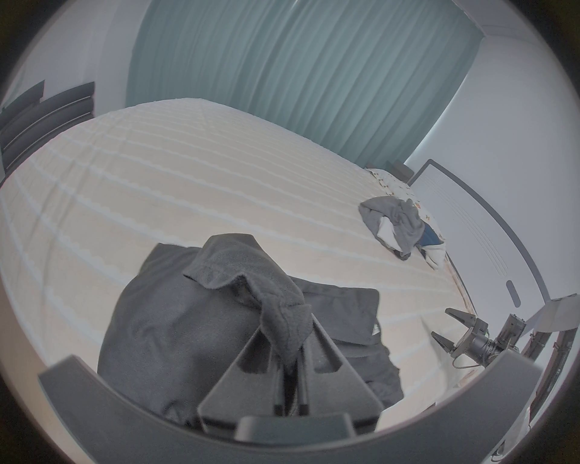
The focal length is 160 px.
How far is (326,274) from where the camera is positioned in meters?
0.273

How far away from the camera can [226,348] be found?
119 mm

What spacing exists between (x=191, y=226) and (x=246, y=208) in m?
0.112

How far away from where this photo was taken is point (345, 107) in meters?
1.123

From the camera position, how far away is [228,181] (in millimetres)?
332

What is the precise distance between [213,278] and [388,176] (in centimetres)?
135.0

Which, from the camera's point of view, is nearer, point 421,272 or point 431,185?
point 421,272

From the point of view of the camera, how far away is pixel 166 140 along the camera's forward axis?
34.2cm

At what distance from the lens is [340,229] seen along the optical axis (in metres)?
0.393

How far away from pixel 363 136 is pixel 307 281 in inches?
63.28

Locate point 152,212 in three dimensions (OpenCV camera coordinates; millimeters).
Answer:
(-218, -31, 202)

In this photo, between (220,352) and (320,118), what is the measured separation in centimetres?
162.4

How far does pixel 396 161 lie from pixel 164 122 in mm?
1956

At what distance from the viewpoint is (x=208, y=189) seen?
0.289 m

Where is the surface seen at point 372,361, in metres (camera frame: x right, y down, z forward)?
(0.115, 0.179, 0.162)

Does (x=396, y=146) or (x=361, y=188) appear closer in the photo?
(x=361, y=188)

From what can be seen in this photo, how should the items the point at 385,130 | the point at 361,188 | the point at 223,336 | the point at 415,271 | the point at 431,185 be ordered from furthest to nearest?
the point at 385,130 → the point at 431,185 → the point at 361,188 → the point at 415,271 → the point at 223,336

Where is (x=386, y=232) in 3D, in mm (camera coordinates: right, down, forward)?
(303, 2, 438)

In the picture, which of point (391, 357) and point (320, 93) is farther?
point (320, 93)

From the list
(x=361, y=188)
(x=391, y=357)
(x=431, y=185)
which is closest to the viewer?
(x=391, y=357)

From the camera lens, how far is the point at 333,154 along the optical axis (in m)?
1.085

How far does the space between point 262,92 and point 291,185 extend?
1.294 m

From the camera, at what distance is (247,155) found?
18.11 inches
